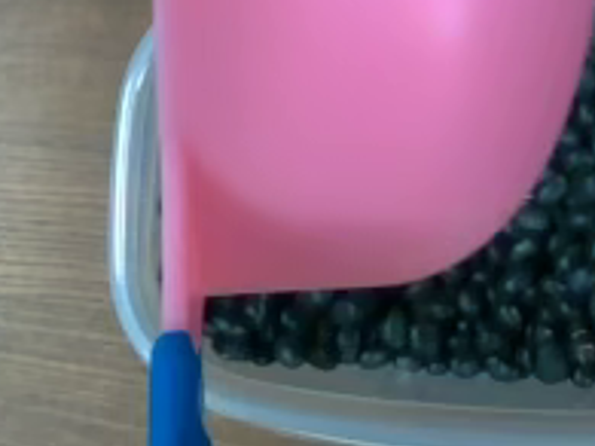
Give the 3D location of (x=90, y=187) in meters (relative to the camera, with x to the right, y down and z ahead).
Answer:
(-0.071, -0.012, 0.331)

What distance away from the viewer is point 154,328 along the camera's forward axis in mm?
252

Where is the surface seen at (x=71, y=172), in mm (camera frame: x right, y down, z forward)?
(-77, -17, 332)

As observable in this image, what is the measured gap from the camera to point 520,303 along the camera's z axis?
27.9cm

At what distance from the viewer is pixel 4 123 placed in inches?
13.22

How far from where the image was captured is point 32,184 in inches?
13.15

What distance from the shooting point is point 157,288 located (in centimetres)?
25.8

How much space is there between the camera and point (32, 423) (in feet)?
1.095

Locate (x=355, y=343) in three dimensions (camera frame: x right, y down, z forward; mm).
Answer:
(15, 34, 279)

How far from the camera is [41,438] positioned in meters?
0.333

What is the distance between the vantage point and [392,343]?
0.928ft

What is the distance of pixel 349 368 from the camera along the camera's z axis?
28.3cm
